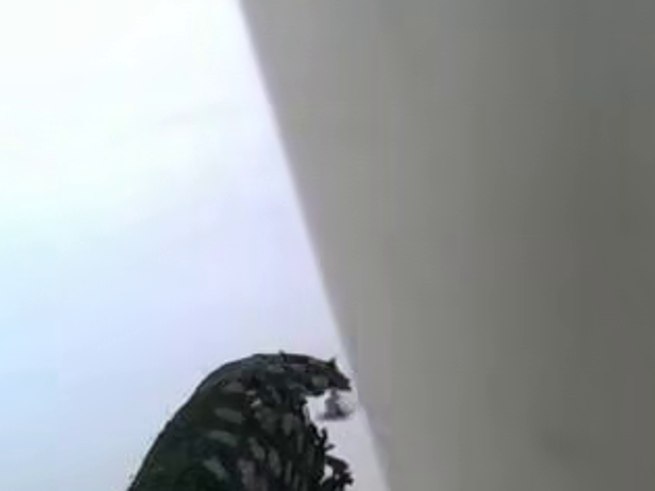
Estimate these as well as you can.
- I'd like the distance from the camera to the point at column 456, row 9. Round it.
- 4 inches
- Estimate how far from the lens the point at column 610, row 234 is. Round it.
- 4 inches
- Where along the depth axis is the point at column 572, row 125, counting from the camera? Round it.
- 4 inches
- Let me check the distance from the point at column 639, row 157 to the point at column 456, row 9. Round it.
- 1 inch
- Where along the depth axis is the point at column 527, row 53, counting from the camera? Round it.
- 4 inches
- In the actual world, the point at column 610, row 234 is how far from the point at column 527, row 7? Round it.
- 1 inch
